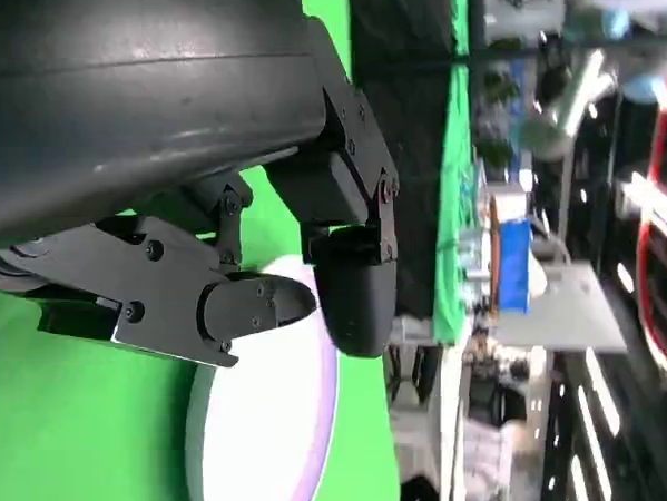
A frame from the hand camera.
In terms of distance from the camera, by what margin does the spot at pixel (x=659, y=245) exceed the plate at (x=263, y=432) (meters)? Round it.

5.02 m

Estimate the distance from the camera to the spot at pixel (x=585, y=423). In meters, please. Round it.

5.18 m

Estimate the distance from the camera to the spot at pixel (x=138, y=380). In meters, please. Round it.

0.20 m

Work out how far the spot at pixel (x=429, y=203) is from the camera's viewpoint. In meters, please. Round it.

0.97 m

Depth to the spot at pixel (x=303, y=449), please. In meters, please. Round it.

0.36 m

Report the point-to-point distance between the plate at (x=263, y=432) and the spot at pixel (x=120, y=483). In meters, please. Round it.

0.13 m

